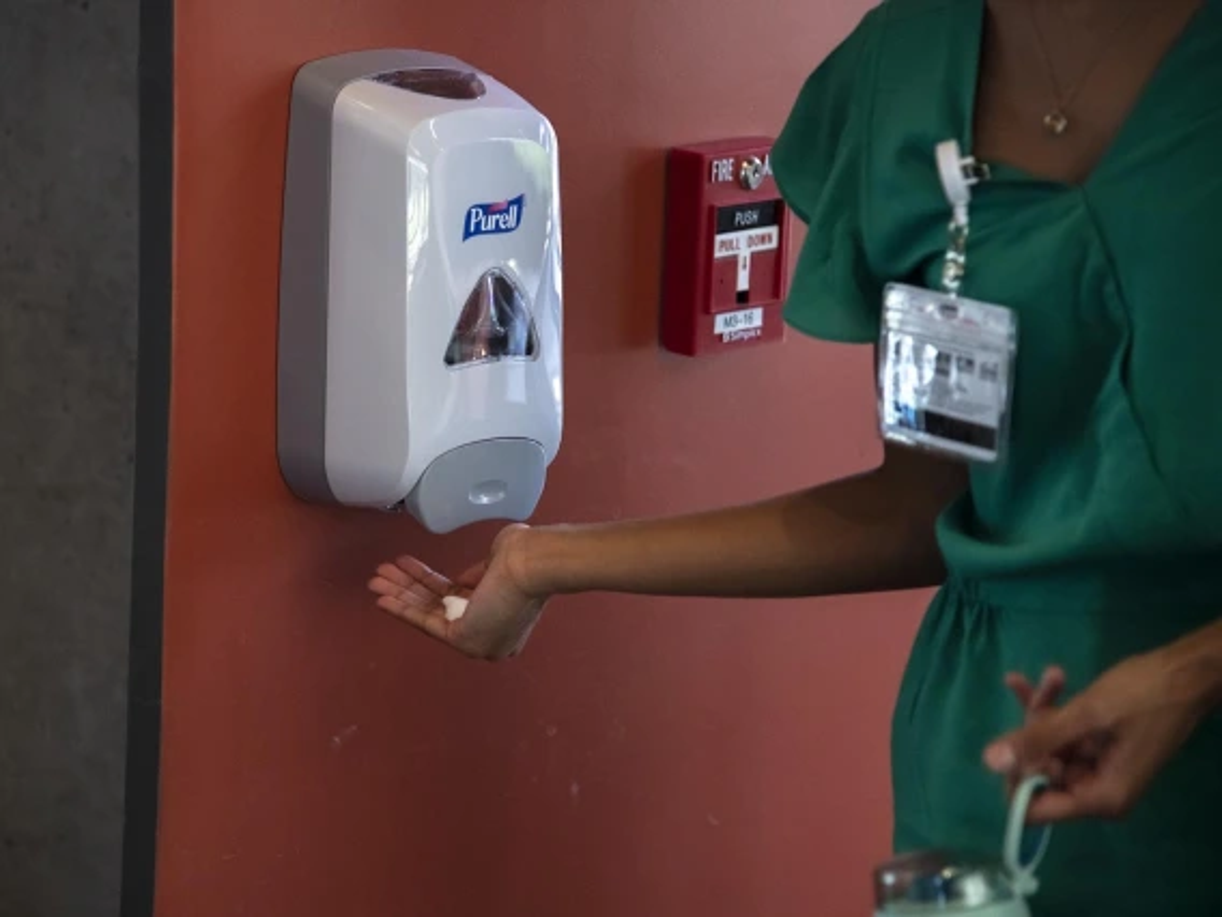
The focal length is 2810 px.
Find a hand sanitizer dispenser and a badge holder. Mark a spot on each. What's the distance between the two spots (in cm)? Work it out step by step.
Hand sanitizer dispenser: pixel (420, 291), depth ≈ 159.1 cm
Badge holder: pixel (947, 347), depth ≈ 143.9 cm
Offset in the image plane ≈ 28.2 cm
Depth offset = 159.1 - 143.9 = 15.2 cm
Total distance = √(offset in the image plane² + depth offset²) = √(28.2² + 15.2²) = 32.0 cm
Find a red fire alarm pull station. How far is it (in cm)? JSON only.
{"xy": [723, 248], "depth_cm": 188.6}
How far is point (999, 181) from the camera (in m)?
1.432
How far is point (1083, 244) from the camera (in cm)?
139.7
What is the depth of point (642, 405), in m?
1.905
